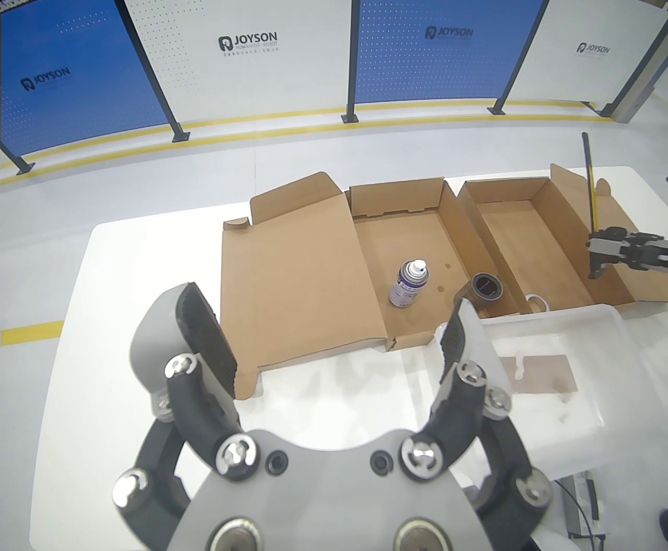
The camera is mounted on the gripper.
In the real scene, the point at (167, 222) and the point at (277, 73) are separated by 1.97 metres, point to point.
The additional distance from the camera to the point at (251, 172), beyond the point at (67, 345), is 1.39 metres.
Measured from the camera, the point at (167, 222) is 0.55 metres away.
The point at (400, 37) lies at roughly 1.74 metres from the camera.
Along the camera's viewing axis, the point at (392, 79) is 1.99 metres out.
